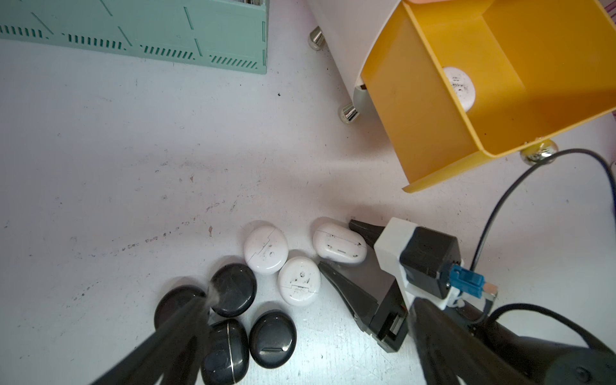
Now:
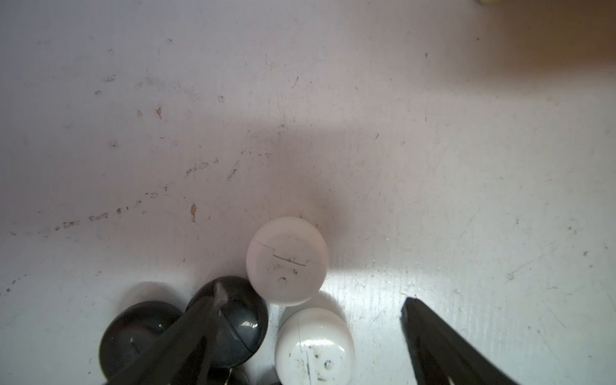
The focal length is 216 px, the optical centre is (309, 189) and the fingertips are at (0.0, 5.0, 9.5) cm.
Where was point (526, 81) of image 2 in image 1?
[371, 154]
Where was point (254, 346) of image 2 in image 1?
[250, 298]
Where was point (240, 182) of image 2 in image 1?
[237, 211]
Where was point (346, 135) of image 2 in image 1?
[292, 183]
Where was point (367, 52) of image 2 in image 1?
[298, 145]
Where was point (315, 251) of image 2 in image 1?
[281, 239]
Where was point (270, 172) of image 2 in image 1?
[253, 205]
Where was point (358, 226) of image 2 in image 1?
[303, 228]
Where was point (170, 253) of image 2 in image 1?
[195, 256]
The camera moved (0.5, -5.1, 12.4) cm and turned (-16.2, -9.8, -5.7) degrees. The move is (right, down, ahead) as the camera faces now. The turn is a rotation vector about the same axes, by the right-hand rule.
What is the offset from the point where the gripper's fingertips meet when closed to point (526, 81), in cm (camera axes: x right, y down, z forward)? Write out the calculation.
Same point in image 1: (371, 154)
Lens distortion: small
Without the rotation = (371, 154) rotated by (16.2, 9.8, 5.7) degrees = (429, 91)
Disparity in x = 429 − 526 = -97 px
Pixels from centre = 429 − 309 = 120 px
Depth = (focal length × move right − pixels from centre × move ahead) / disparity = (216 × 0.5 − 120 × 12.4) / (-97) = (108 − 1488) / (-97) = -1380 / (-97) = 14.2 cm
Right of the camera ≈ 14.3 cm
Down from the camera ≈ -6.7 cm
Offset = (right, down, depth) − fingertips = (14.3, -6.7, 14.2) − (0.0, 5.0, 9.5) = (14.3, -11.7, 4.7) cm
Between the fingers? no
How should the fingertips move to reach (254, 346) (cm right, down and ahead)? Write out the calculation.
Same point in image 1: (250, 298)
Lens distortion: small
Without the rotation = (250, 298) rotated by (16.2, 9.8, 5.7) degrees = (285, 223)
Disparity in y = 223 − 346 = -123 px
Pixels from centre = 223 − 189 = 34 px
Depth = (focal length × move down − pixels from centre × move ahead) / disparity = (216 × (-5.1) − 34 × 12.4) / (-123) = (-1101.6 − 421.6) / (-123) = -1523.2 / (-123) = 12.4 cm
Right of the camera ≈ -3.2 cm
Down from the camera ≈ 8.5 cm
Offset = (right, down, depth) − fingertips = (-3.2, 8.5, 12.4) − (0.0, 5.0, 9.5) = (-3.2, 3.5, 2.9) cm
Between the fingers? no
